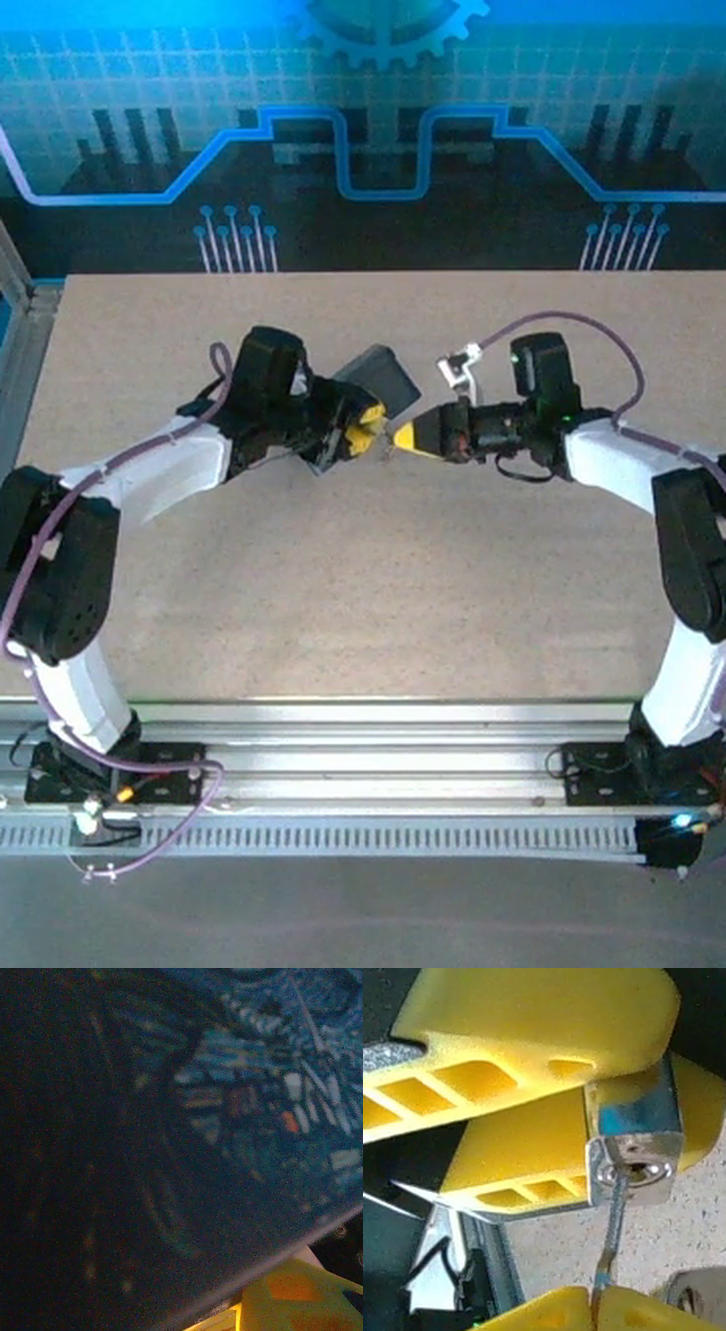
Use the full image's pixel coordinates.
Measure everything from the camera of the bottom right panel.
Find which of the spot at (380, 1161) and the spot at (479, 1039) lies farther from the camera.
spot at (380, 1161)

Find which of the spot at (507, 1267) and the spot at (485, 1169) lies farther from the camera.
spot at (507, 1267)

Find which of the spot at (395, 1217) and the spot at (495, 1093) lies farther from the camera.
spot at (395, 1217)

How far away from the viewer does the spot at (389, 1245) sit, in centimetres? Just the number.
89.4

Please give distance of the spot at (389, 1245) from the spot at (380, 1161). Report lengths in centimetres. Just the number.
77.7

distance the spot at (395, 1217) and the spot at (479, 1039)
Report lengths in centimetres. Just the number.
81.9

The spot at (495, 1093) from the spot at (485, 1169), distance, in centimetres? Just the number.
3.9

